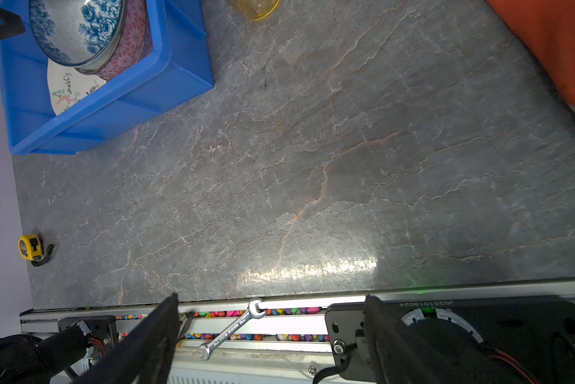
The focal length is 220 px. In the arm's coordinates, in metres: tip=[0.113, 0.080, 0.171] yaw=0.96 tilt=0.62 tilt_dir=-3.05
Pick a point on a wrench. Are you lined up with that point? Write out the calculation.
Wrench: pixel (252, 314)
Going straight down, the gripper lands at: (330, 232)
Offset right in the image ≈ -0.100 m
Offset up in the image ≈ -0.108 m
Image right, in the arm's axes = (cos(yaw), sin(yaw)) = (cos(0.96), sin(0.96)) = (0.574, 0.819)
Image up, in the arm's axes = (-sin(yaw), cos(yaw)) = (-0.819, 0.574)
Move = offset right * image right + offset up * image up = -0.100 * (0.574, 0.819) + (-0.108) * (-0.819, 0.574) = (0.031, -0.144) m
Goal = tip + move = (0.113, 0.080) + (0.031, -0.144) = (0.144, -0.064) m
Length of the move = sqrt(0.031^2 + (-0.144)^2) = 0.147 m
Lined up (within 0.02 m)? 0.147 >= 0.02, so no
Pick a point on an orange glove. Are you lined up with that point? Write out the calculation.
Orange glove: pixel (524, 15)
Going straight down, the gripper lands at: (330, 232)
Offset right in the image ≈ 0.149 m
Offset up in the image ≈ 0.170 m
Image right, in the arm's axes = (cos(yaw), sin(yaw)) = (cos(0.96), sin(0.96)) = (0.574, 0.819)
Image up, in the arm's axes = (-sin(yaw), cos(yaw)) = (-0.819, 0.574)
Move = offset right * image right + offset up * image up = 0.149 * (0.574, 0.819) + 0.170 * (-0.819, 0.574) = (-0.054, 0.220) m
Goal = tip + move = (0.113, 0.080) + (-0.054, 0.220) = (0.059, 0.300) m
Length of the move = sqrt((-0.054)^2 + 0.220^2) = 0.227 m
Lined up (within 0.02 m)? 0.227 >= 0.02, so no
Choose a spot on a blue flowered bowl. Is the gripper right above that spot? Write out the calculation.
Blue flowered bowl: pixel (77, 28)
Going straight down, the gripper lands at: (330, 232)
Offset right in the image ≈ -0.267 m
Offset up in the image ≈ 0.221 m
Image right, in the arm's axes = (cos(yaw), sin(yaw)) = (cos(0.96), sin(0.96)) = (0.574, 0.819)
Image up, in the arm's axes = (-sin(yaw), cos(yaw)) = (-0.819, 0.574)
Move = offset right * image right + offset up * image up = -0.267 * (0.574, 0.819) + 0.221 * (-0.819, 0.574) = (-0.334, -0.092) m
Goal = tip + move = (0.113, 0.080) + (-0.334, -0.092) = (-0.221, -0.012) m
Length of the move = sqrt((-0.334)^2 + (-0.092)^2) = 0.346 m
Lined up (within 0.02 m)? 0.346 >= 0.02, so no
